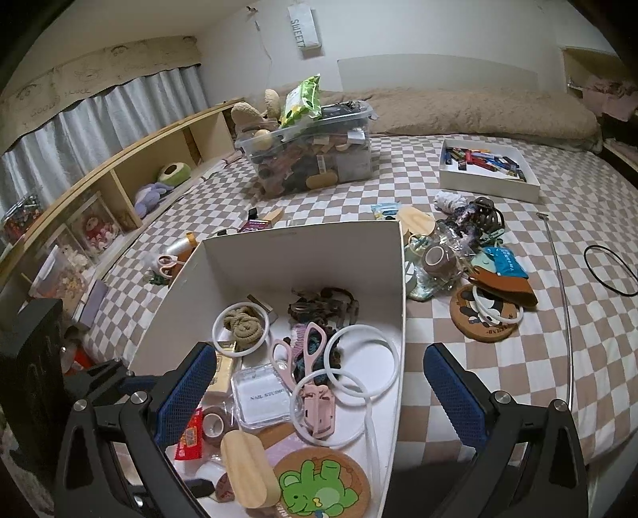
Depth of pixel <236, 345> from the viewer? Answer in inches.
11.7 in
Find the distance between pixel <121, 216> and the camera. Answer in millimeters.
655 mm
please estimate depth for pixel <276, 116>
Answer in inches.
22.1 in
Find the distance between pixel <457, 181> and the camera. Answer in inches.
19.3 in
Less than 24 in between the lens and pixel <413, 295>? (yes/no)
yes
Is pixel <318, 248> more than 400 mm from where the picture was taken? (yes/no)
no
